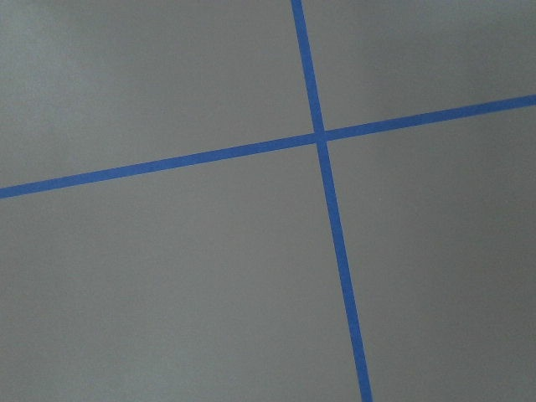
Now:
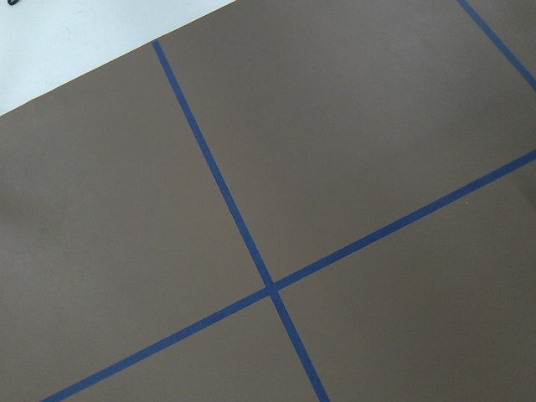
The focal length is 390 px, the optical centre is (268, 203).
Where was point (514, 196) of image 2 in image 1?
out of view
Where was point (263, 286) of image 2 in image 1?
[311, 132]
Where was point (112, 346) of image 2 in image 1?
[123, 147]
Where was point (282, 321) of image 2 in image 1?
[322, 174]
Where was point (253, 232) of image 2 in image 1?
[317, 65]
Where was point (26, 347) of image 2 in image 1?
[20, 120]
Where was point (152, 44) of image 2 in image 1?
out of view
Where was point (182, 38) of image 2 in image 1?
out of view
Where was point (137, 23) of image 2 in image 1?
out of view
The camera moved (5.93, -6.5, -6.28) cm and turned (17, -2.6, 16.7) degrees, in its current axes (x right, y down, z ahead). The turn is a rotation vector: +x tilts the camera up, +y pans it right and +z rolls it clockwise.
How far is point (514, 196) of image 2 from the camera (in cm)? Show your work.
In image 1: out of view, so can't triangulate
Depth by eye ≈ 44.2 cm
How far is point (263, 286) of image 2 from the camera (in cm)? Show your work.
In image 1: (311, 132)
Lens distortion: small
Corrected for the turn = (311, 132) rotated by (-17, 2.6, -16.7) degrees = (323, 235)
Shift in x = 323 − 263 = 60 px
Pixels from centre = 323 − 268 = 55 px
Depth = (focal length × move right − pixels from centre × move ahead) / shift = (390 × 5.93 − 55 × (-6.28)) / 60 = (2312.7 − (-345.4)) / 60 = 2658.1 / 60 = 44.3 cm
